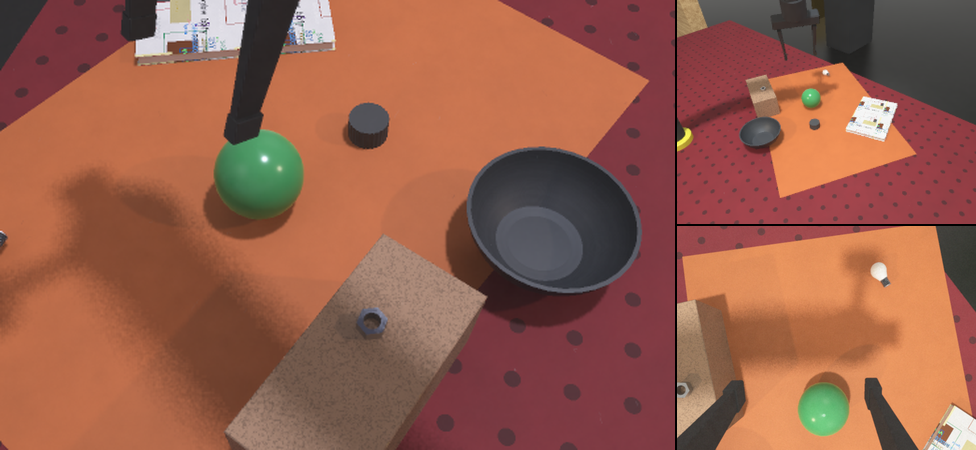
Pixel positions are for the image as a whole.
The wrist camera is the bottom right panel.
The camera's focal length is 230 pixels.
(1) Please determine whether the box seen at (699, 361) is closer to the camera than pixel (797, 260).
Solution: yes
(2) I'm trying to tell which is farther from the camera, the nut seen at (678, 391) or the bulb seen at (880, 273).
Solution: the bulb
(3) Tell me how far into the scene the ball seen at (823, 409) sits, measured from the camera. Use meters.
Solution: 0.272 m
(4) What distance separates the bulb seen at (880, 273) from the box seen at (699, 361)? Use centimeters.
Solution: 25.7 cm
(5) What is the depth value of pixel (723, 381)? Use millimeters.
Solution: 294 mm
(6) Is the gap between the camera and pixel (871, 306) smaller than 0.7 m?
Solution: yes
